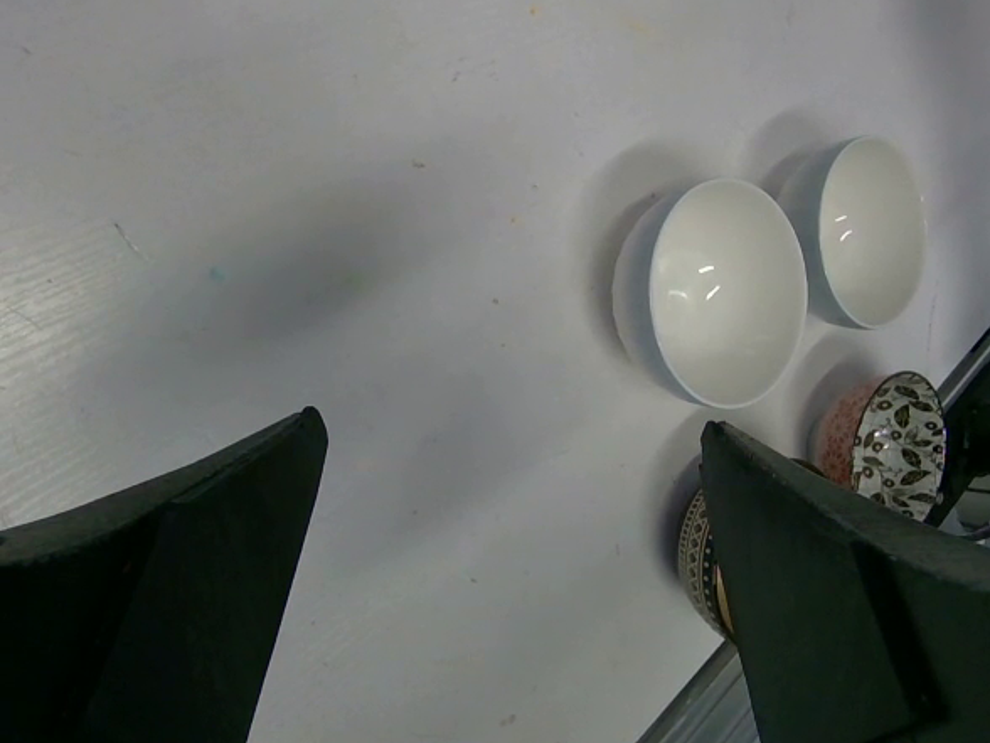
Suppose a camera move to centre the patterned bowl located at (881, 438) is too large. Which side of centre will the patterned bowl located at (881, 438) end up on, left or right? left
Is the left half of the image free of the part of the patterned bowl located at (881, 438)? yes
